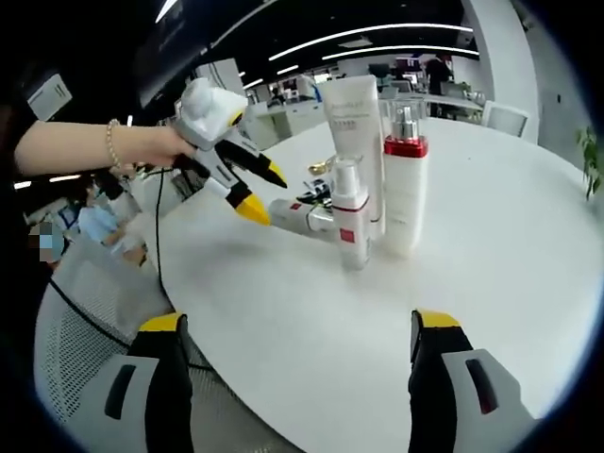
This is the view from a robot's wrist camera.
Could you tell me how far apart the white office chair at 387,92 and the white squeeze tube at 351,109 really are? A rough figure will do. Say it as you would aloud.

two thousand one hundred fifty-seven millimetres

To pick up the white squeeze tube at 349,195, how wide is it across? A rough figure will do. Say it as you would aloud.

thirty-two millimetres

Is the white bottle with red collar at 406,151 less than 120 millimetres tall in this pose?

no

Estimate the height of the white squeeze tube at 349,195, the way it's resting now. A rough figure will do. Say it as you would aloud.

one hundred eighteen millimetres

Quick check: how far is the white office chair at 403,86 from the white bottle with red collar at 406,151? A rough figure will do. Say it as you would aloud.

four thousand ninety millimetres

